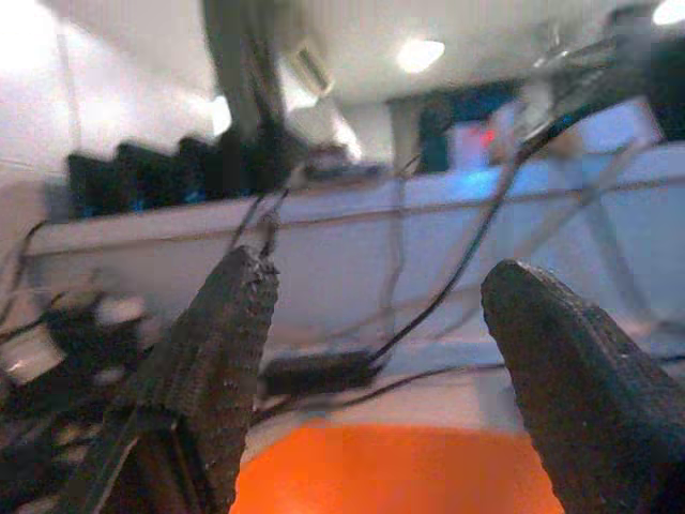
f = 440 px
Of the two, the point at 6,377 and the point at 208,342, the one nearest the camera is the point at 208,342.
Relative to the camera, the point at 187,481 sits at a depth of sixty-one millimetres.
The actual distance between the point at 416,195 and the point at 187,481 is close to four hundred fifty-four millimetres.
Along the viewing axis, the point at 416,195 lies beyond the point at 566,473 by four hundred twenty millimetres.
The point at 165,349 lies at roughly sixty-six millimetres from the camera.
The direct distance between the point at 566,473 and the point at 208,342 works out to sixty-two millimetres.
